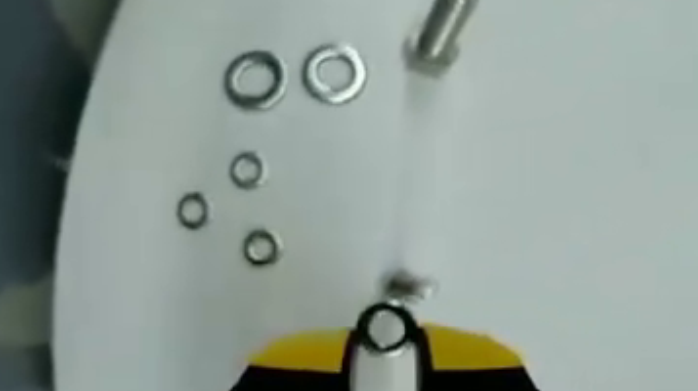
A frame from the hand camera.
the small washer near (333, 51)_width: 0.03 metres.
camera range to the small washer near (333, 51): 0.24 metres.
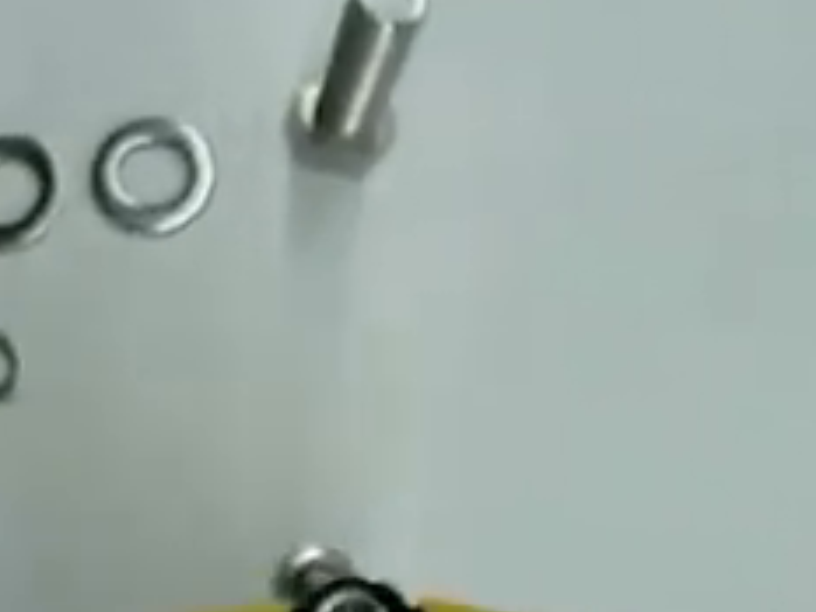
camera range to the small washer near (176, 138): 0.21 metres.
